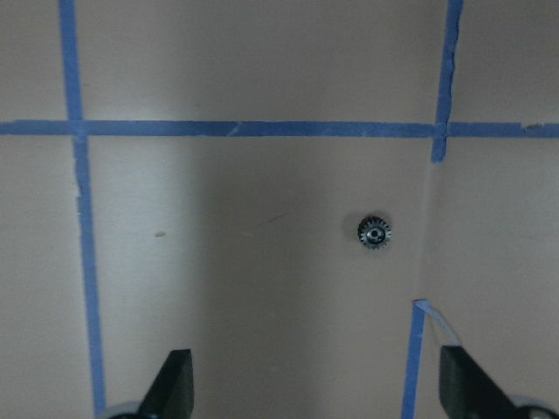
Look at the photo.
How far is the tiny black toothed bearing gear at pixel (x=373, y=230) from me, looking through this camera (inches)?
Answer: Roughly 11.3 inches.
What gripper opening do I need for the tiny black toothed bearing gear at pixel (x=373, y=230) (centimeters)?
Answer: About 2.4 centimeters.
